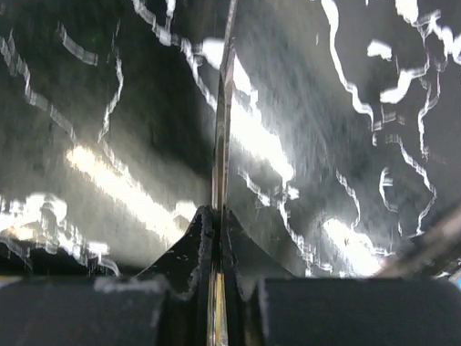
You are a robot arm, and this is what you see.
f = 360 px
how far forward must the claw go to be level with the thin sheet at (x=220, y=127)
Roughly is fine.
~0.03 m
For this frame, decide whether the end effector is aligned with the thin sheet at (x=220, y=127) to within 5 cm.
yes
